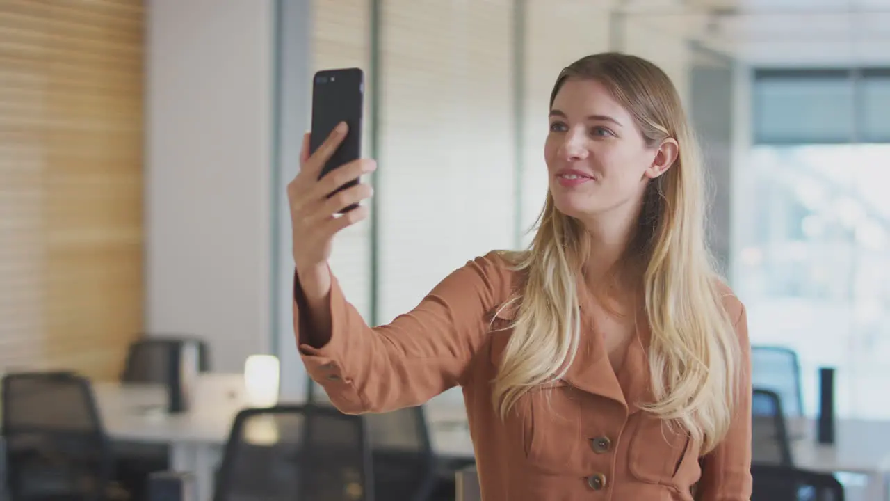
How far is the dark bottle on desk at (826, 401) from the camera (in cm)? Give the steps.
Edges: (826, 367), (825, 444)
Actual span ≈ 28.8 cm
Span in pixels = √((826 − 825)² + (444 − 367)²) = 77 px
Focal length ≈ 1100 px
Depth = focal length × actual span / span in pixels = 1100 × 28.8 / 77 = 411.4 cm
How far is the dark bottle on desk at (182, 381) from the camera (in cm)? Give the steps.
Edges: (182, 340), (179, 413)
Actual span ≈ 31.7 cm
Span in pixels = √((182 − 179)² + (413 − 340)²) = 73 px
Depth = focal length × actual span / span in pixels = 1100 × 31.7 / 73 = 477.7 cm
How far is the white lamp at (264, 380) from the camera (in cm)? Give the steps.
Edges: (261, 354), (261, 407)
Actual span ≈ 23.4 cm
Span in pixels = 407 − 354 = 53 px
Depth = focal length × actual span / span in pixels = 1100 × 23.4 / 53 = 485.7 cm
